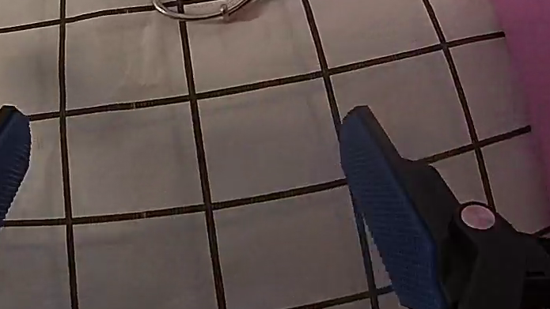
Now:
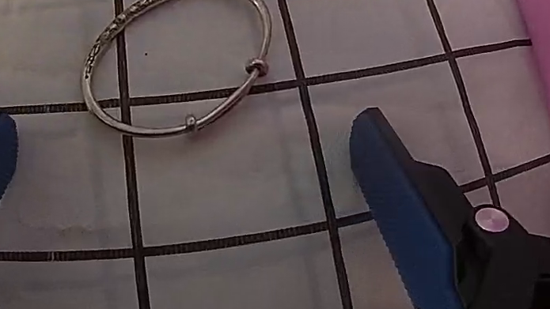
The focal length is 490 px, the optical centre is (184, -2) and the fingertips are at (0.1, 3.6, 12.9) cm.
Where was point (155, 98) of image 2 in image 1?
out of view
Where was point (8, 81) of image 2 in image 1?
out of view
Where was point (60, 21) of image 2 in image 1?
out of view
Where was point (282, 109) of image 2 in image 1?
[287, 0]
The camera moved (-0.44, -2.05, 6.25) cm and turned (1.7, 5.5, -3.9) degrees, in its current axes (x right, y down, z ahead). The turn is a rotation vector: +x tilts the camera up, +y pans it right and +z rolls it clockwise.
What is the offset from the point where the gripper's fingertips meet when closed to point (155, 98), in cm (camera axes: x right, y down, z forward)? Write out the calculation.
In image 1: out of view, so can't triangulate
Estimated depth ≈ 12.2 cm
Right of the camera = (x − centre x) × depth ÷ focal length = (155 − 184) × 12.2 ÷ 490 = -0.7 cm
Down from the camera = (y − centre y) × depth ÷ focal length = (98 − (-2)) × 12.2 ÷ 490 = 2.5 cm
From the fingertips = (right, down, depth) − fingertips = (-0.7, 2.5, 12.2) − (0.1, 3.6, 12.9) = (-0.8, -1.1, -0.7) cm
Between the fingers? maybe
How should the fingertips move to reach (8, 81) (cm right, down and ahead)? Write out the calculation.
In image 1: out of view, so can't triangulate
Estimated depth ≈ 12.4 cm
Right of the camera ≈ -4.7 cm
Down from the camera ≈ 2.2 cm
From the fingertips = (right, down, depth) − fingertips = (-4.7, 2.2, 12.4) − (0.1, 3.6, 12.9) = (-4.8, -1.4, -0.5) cm
Between the fingers? maybe
